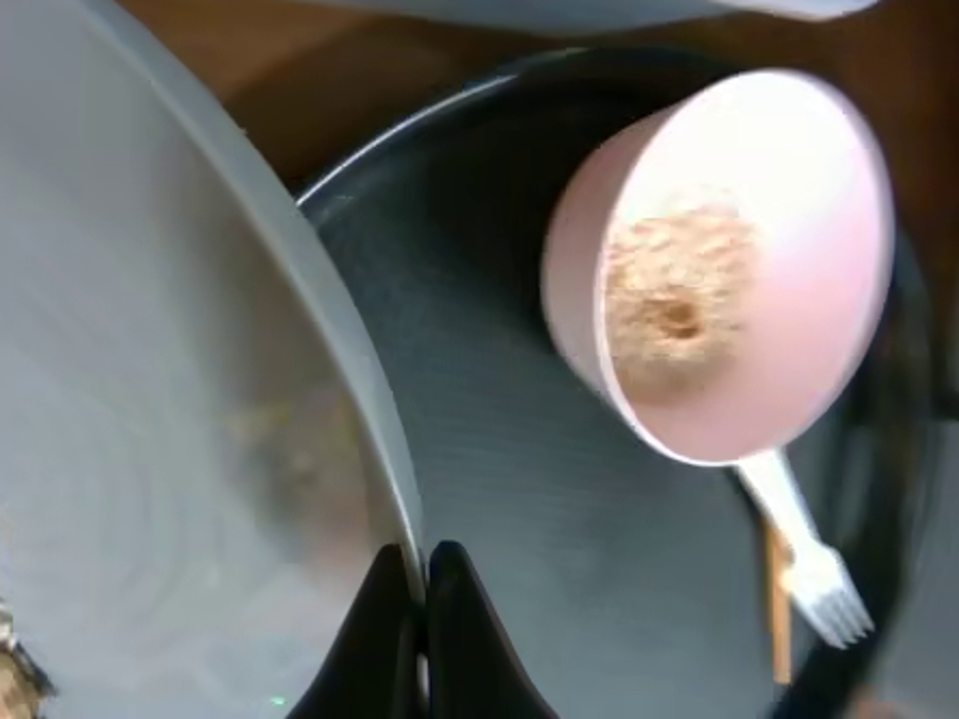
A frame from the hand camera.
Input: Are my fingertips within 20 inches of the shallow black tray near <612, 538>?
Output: Yep
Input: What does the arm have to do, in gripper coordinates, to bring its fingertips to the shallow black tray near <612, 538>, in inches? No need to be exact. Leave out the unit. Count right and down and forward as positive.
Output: (3, 5, 5)
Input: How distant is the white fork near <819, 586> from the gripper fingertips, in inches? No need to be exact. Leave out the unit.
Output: 12
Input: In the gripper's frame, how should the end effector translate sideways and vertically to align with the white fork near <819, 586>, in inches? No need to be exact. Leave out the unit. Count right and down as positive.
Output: (7, 7)
